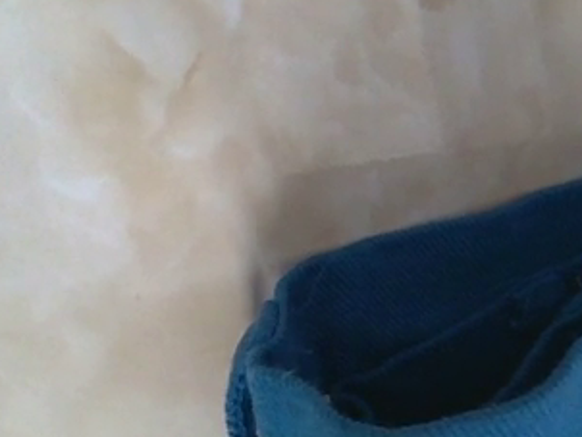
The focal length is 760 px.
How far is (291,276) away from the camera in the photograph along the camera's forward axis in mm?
148

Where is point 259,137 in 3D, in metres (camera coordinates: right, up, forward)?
(-0.006, 0.015, 0.145)

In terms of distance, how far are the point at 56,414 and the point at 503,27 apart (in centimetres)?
11.6

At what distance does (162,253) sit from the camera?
0.146 metres

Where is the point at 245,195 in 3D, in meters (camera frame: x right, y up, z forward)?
(-0.008, 0.004, 0.147)

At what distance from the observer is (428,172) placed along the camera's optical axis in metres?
0.157

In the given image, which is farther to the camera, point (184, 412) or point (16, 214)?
point (184, 412)

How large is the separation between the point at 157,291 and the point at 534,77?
0.089 metres

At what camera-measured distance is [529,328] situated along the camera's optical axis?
0.156 metres

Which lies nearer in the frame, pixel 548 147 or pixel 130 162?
pixel 130 162

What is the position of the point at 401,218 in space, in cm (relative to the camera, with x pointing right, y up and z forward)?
(2.3, 0.0, 15.8)

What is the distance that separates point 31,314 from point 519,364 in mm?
95

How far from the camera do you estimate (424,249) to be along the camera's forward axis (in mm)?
152

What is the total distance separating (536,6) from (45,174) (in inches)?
3.91

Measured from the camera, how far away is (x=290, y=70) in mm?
142

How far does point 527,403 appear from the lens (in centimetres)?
11.4

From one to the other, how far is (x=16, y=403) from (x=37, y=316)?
0.018m

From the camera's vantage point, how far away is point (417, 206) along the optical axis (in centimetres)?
15.9

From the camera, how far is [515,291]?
157mm
